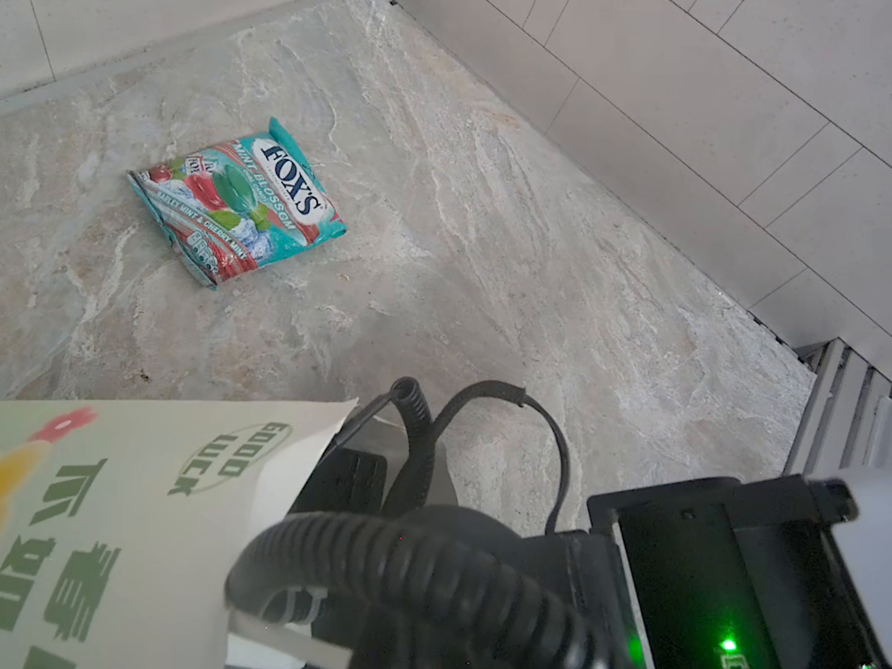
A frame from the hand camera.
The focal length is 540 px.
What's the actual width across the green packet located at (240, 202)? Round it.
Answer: That'd be about 14 cm.
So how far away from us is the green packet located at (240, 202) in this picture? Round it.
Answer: It's 45 cm away.
